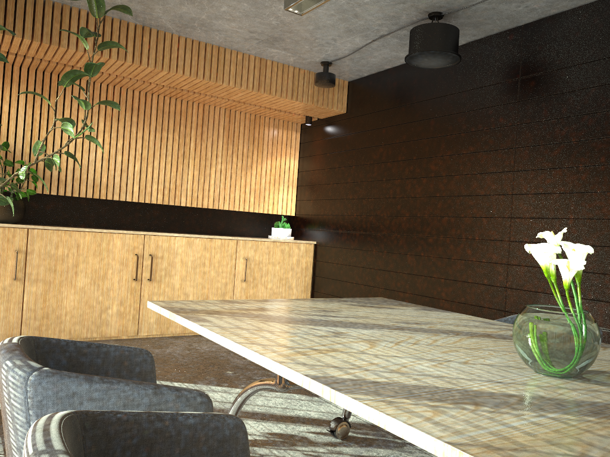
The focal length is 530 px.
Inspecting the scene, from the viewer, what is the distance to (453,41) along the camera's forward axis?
4729mm

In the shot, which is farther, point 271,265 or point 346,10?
point 271,265

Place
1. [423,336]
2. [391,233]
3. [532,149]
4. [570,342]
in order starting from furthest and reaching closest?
[391,233] > [532,149] > [423,336] > [570,342]

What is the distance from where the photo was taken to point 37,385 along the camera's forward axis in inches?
60.7

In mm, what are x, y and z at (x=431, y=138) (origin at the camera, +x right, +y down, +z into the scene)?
(1407, -997, 5873)

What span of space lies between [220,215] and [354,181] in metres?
2.06

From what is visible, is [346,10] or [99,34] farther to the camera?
[346,10]

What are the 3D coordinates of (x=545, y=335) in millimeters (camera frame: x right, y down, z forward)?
(830, 369, 1825)

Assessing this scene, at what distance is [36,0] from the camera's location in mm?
5109

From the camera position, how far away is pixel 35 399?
154 cm

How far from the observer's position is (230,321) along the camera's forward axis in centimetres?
257

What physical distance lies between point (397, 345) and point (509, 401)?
2.43ft

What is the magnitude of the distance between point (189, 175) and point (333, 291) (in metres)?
2.52

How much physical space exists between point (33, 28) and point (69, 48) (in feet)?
1.20

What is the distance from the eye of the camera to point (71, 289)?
5853mm

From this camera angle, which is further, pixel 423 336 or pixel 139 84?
pixel 139 84

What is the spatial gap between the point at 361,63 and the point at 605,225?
343cm

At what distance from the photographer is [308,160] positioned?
26.0 ft

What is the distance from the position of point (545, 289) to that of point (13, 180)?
5459 mm

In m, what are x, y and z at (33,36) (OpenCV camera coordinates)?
(-2.67, -1.89, 5.18)

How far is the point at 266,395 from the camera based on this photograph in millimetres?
4436

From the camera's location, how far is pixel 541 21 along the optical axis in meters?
4.83

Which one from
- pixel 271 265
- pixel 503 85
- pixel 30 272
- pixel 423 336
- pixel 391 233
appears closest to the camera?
pixel 423 336
